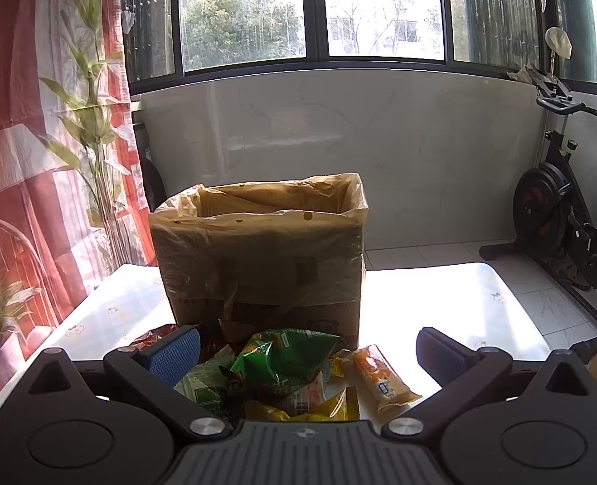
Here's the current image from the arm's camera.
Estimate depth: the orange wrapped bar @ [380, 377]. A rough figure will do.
around 16 inches

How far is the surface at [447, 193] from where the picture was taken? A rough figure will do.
around 69 inches

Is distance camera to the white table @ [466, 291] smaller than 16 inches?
no

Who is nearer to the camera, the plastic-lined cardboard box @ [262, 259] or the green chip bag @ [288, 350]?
the green chip bag

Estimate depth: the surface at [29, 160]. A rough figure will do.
around 21 inches

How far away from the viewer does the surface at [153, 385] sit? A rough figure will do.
around 3 inches

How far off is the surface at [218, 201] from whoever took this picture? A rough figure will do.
around 24 inches

